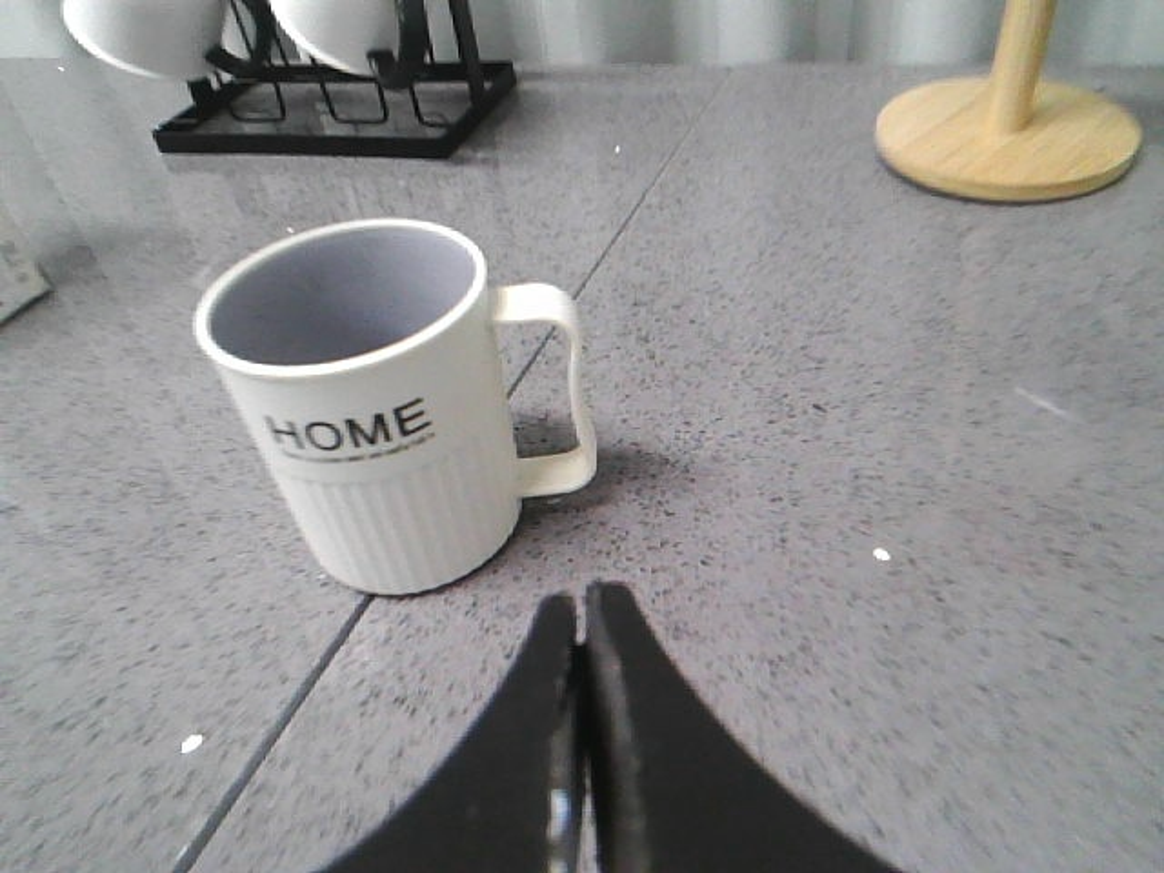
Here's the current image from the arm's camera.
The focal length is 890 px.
true width of the cup located at (x=350, y=337): 10.0 centimeters
depth reading for the cup located at (x=350, y=337): 29.7 centimeters
